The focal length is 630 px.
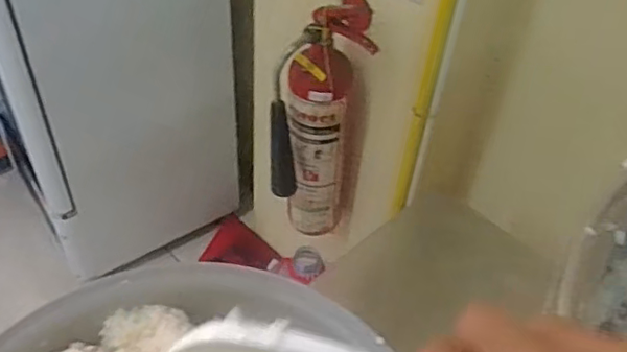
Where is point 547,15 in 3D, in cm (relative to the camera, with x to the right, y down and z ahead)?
(40.2, -27.7, 108.2)

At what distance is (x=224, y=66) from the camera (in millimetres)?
1662

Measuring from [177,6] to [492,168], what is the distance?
33.08 inches

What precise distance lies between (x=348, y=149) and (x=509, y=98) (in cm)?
32.3

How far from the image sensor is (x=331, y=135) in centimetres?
115.3

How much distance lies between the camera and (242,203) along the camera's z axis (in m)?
1.954

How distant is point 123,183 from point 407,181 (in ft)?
2.775

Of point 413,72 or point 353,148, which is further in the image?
point 353,148

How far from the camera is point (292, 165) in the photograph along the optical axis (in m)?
1.175

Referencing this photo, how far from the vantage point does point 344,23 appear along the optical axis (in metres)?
1.045

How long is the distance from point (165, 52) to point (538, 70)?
89.3 cm

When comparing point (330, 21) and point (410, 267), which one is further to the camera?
point (410, 267)

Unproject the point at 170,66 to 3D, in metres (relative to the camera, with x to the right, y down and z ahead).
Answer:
(-0.361, -0.278, 1.585)

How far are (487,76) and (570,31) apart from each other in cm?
17.8

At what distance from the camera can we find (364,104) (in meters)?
1.207

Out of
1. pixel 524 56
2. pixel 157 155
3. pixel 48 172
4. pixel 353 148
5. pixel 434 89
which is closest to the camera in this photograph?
pixel 434 89

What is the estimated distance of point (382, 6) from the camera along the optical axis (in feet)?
3.467

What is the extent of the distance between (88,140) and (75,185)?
127 mm

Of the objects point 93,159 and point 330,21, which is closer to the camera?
point 330,21

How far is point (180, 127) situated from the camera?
5.539ft

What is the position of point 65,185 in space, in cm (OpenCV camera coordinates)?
(-61.7, 2.3, 156.1)

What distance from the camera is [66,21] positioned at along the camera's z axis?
136.4 cm

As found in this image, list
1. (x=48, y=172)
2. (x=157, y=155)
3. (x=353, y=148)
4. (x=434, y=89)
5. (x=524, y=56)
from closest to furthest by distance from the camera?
1. (x=434, y=89)
2. (x=524, y=56)
3. (x=353, y=148)
4. (x=48, y=172)
5. (x=157, y=155)
